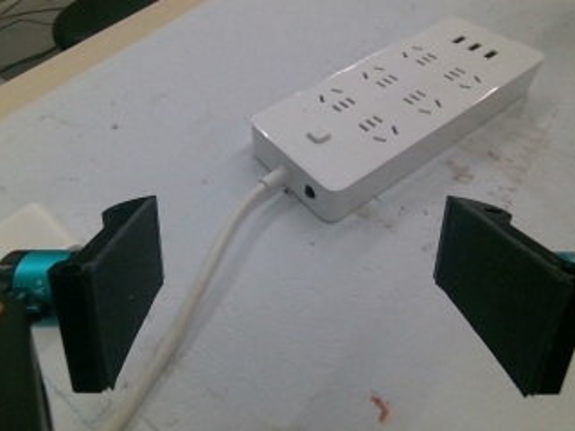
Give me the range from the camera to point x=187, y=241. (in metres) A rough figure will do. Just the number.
0.24
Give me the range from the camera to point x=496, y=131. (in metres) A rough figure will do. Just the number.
0.29
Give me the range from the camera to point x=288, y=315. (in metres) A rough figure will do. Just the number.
0.21
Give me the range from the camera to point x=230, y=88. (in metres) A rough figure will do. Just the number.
0.33
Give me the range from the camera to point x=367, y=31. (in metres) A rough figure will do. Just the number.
0.38
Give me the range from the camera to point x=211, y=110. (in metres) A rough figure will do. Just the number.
0.32
